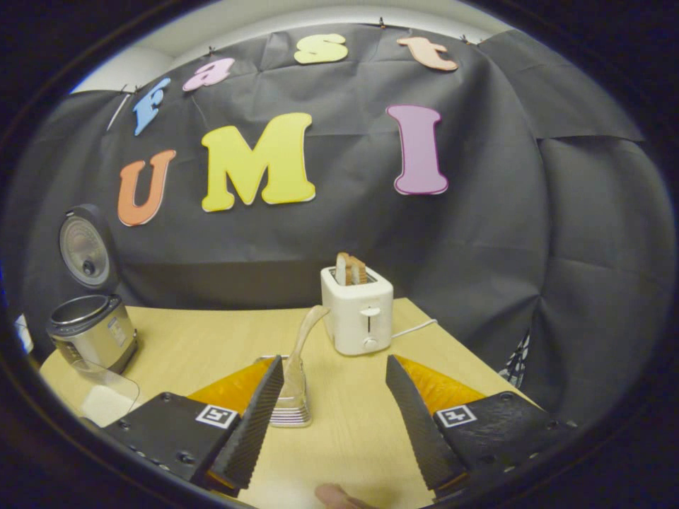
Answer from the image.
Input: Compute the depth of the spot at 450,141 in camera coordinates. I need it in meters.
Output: About 0.541 m
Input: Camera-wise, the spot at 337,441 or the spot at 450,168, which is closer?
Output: The spot at 337,441
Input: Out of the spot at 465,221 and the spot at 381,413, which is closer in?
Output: The spot at 381,413
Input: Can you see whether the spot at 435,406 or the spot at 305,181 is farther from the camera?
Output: The spot at 305,181
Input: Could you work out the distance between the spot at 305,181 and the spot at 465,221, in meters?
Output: About 0.459 m
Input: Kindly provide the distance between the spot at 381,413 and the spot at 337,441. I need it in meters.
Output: About 0.088 m
